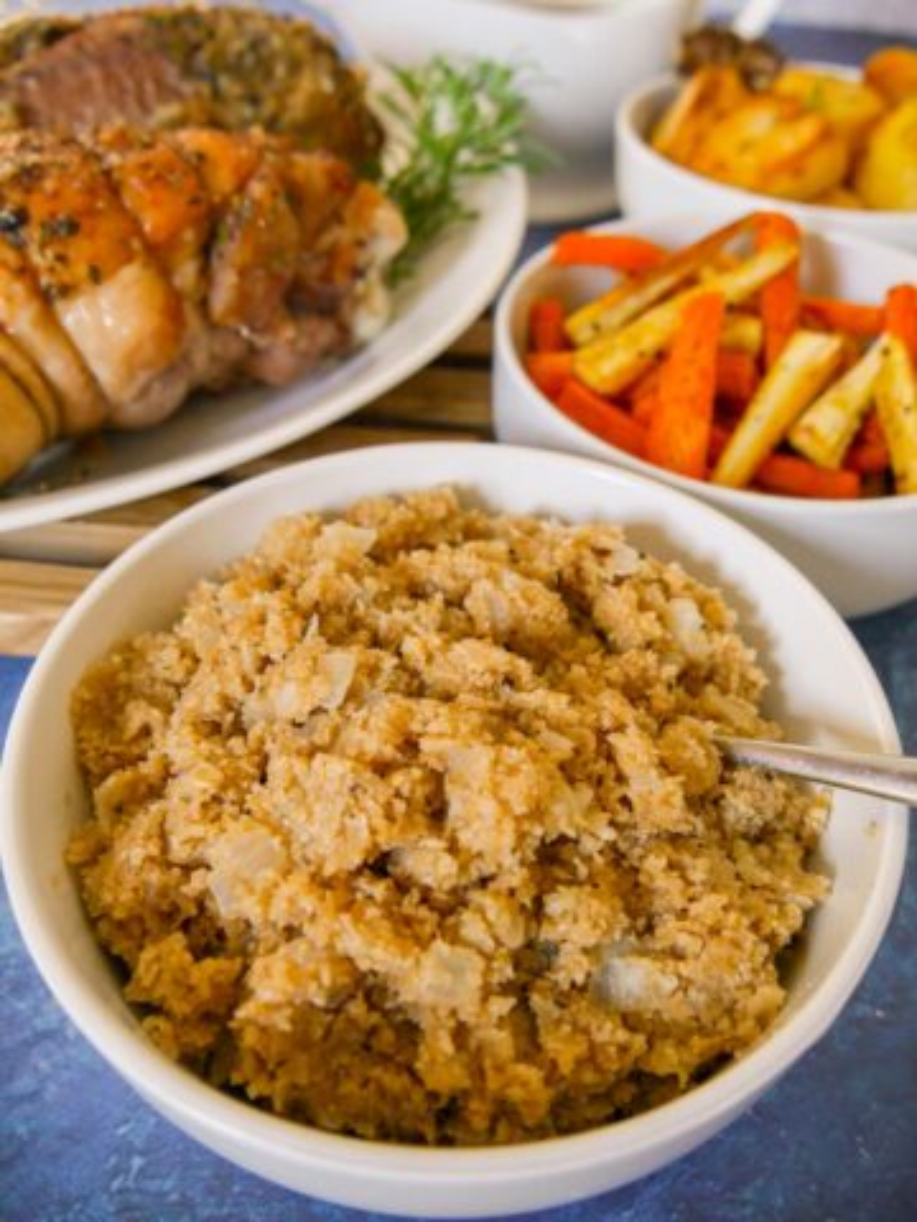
Question: To pick up the oatmeal stuffing, how wide is it across, in cm? Leave out the unit.
Answer: 15.1

Question: Width across the roasted carrot at 689,390, please. (Unit: cm) Leave out the unit.
Answer: 1.4

Question: Distance of the roasted vegetable at 666,319 relative to the roasted potato at 775,151, in cm? Leave out the unit.
Answer: 10.8

Question: Where along the depth axis is the oatmeal stuffing, counting from the camera, in cm? Leave out the unit.
Answer: 40.0

